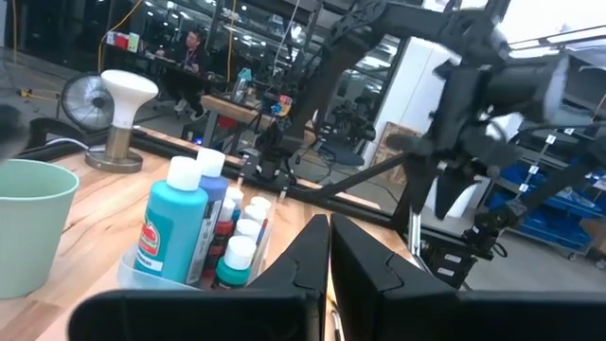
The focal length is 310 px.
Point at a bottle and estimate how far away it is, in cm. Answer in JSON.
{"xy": [177, 200], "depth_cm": 26.1}
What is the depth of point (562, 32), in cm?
278.1
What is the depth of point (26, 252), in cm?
26.0
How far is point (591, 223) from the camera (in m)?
3.92
